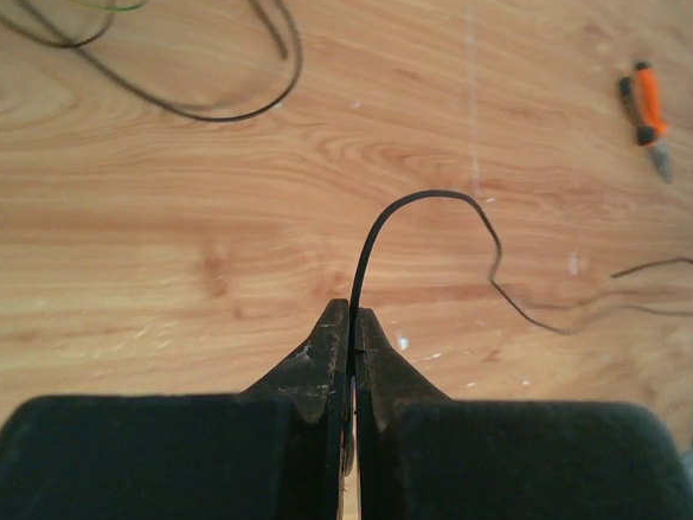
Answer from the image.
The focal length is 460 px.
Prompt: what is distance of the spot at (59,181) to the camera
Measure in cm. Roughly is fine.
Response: 24

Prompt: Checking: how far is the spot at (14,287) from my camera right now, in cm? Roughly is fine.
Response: 24

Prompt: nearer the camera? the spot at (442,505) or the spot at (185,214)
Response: spot at (442,505)

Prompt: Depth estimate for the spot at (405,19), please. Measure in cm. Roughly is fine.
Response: 36

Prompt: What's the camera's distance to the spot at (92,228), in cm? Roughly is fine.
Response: 25

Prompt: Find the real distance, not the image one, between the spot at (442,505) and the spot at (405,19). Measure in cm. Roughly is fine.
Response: 39

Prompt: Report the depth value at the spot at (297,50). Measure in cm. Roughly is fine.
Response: 31

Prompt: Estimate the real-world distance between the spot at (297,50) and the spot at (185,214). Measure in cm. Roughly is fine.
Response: 14

